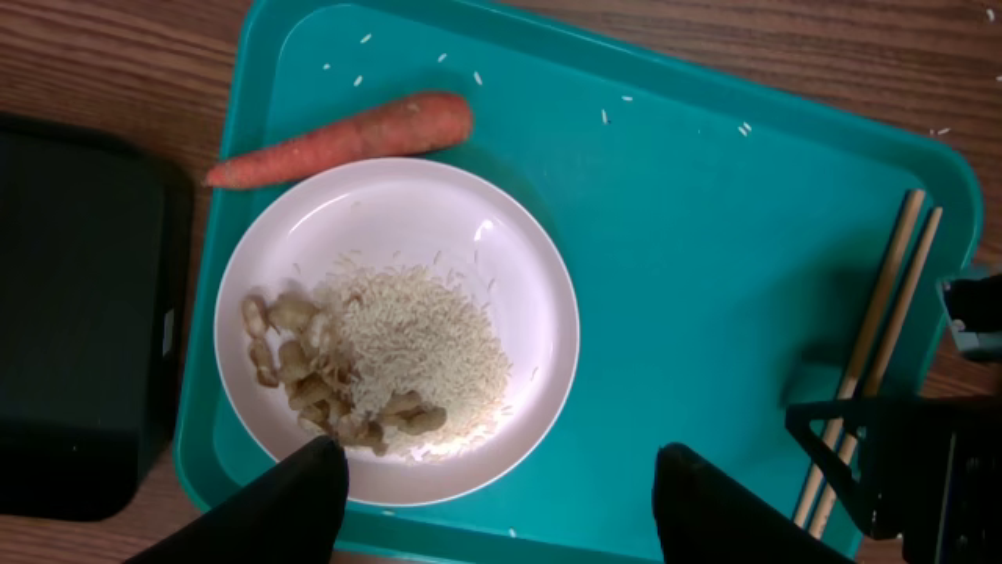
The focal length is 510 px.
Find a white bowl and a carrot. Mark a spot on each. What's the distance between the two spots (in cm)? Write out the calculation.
White bowl: at (381, 209), depth: about 26.1 cm
Carrot: at (418, 124), depth: about 23.7 cm
Offset in the image plane: about 4.3 cm
Depth offset = 26.1 - 23.7 = 2.4 cm
Total distance = sqrt(offset in the image plane^2 + depth offset^2) = sqrt(4.3^2 + 2.4^2) = 4.9 cm
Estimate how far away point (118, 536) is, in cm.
28.9
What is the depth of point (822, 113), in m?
0.270
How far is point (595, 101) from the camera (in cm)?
27.0
